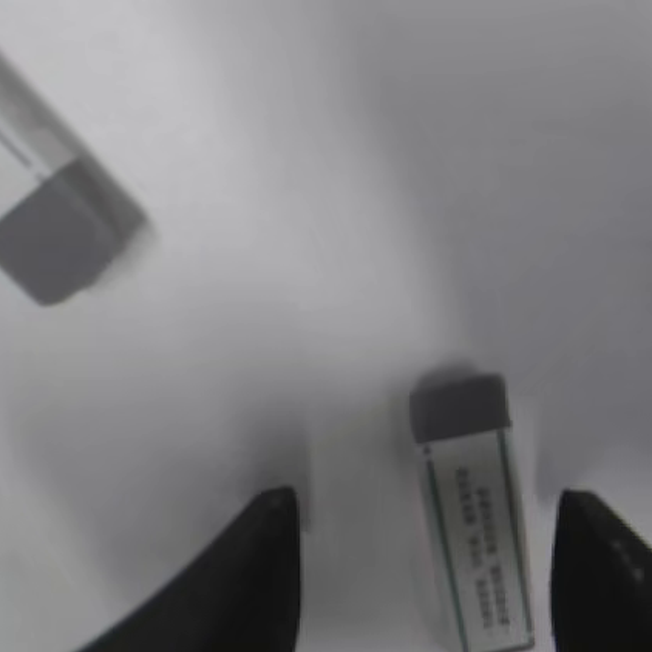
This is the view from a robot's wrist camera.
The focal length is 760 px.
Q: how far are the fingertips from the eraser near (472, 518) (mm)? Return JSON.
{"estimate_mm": 15}
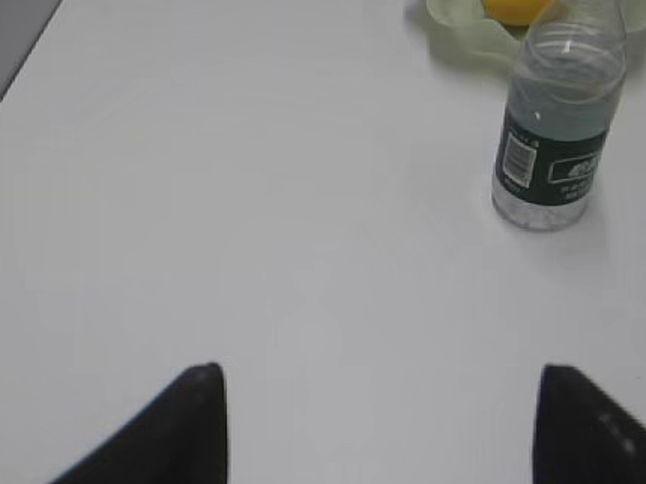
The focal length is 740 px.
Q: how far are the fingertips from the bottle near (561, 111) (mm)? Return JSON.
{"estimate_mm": 294}
